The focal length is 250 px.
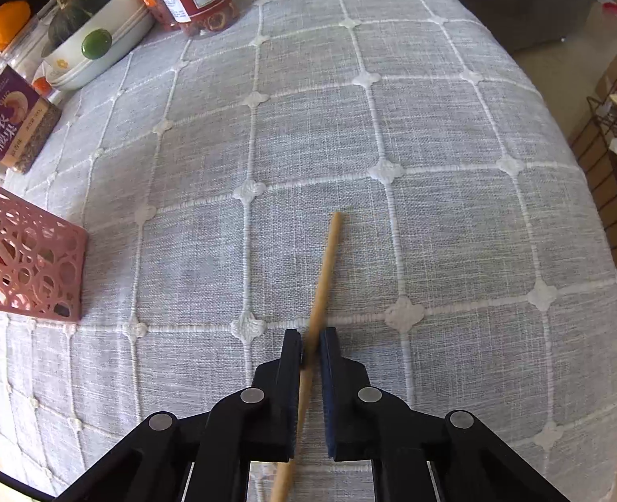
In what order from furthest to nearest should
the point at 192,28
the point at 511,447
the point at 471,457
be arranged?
the point at 192,28
the point at 511,447
the point at 471,457

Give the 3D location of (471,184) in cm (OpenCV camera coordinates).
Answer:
(8.4, -3.5, 13.2)

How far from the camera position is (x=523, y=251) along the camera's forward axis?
11.8 cm

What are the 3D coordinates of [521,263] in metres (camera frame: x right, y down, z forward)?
(0.104, 0.006, 0.117)

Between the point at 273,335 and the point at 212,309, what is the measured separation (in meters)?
0.04

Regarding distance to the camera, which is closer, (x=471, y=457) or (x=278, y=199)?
(x=471, y=457)

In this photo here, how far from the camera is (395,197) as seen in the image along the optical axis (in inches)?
5.45

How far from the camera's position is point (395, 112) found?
15.2 cm

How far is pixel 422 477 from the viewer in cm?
4.6

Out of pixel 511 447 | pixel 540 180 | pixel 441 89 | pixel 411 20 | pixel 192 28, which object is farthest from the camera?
pixel 192 28

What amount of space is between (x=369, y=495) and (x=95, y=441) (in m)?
0.18

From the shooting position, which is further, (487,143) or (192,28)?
(192,28)

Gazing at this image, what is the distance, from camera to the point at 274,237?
0.14 meters

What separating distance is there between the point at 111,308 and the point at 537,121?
0.30 m

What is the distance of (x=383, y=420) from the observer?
0.217ft

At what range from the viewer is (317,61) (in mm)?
174

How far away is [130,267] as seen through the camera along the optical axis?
0.519 ft

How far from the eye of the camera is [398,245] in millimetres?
132

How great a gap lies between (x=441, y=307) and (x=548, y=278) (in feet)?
0.21

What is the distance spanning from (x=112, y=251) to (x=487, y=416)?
0.23 m

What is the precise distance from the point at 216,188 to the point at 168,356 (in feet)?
0.32

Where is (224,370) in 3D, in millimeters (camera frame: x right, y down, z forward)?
(-41, 58, 131)
